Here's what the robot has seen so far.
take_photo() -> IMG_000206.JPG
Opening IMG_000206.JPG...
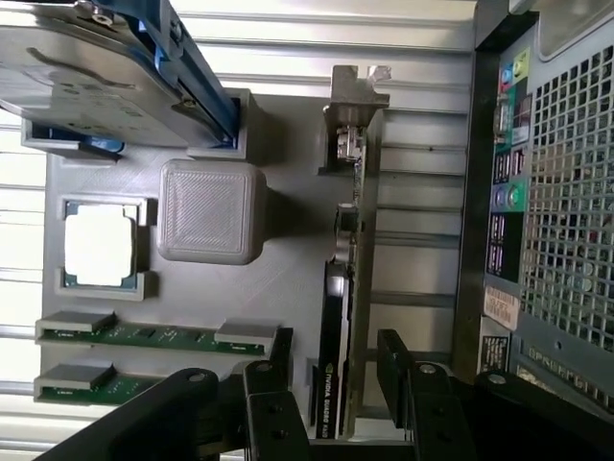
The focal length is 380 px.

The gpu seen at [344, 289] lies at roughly 17.1cm from the camera.
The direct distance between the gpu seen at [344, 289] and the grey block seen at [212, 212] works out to 8.6cm.
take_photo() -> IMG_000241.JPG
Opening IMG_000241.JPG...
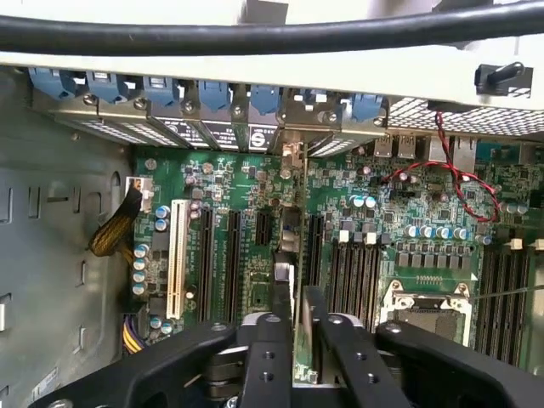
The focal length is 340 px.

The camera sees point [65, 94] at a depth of 13.0cm.
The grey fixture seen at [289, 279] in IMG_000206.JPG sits 24.6cm from the camera.
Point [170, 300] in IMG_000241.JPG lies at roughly 24.1cm from the camera.
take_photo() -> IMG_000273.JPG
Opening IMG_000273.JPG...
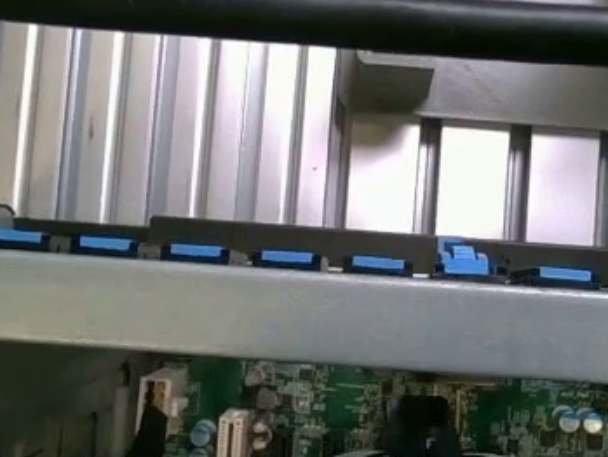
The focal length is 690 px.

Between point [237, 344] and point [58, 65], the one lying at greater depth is point [58, 65].
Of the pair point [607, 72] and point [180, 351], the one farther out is point [607, 72].
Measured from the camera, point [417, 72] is 26.8cm away.
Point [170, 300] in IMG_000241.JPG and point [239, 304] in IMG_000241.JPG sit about 5.1cm from each other.
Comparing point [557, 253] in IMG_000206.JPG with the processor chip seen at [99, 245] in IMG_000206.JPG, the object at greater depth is the processor chip seen at [99, 245] in IMG_000206.JPG.
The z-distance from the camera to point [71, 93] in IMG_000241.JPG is 13.0cm.
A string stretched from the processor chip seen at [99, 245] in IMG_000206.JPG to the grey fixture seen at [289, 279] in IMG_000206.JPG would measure 12.0cm.
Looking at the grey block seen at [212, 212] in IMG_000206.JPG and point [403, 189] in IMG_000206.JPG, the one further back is point [403, 189] in IMG_000206.JPG.
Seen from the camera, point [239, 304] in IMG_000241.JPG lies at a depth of 25.6cm.
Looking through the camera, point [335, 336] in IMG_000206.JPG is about 17.2cm away.
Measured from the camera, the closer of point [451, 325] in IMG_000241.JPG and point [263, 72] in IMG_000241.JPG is point [263, 72] in IMG_000241.JPG.
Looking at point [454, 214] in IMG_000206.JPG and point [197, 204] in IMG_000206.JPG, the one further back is point [454, 214] in IMG_000206.JPG.
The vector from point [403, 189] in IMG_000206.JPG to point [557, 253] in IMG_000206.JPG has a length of 10.4cm.
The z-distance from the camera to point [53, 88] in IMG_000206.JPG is 14.5cm.
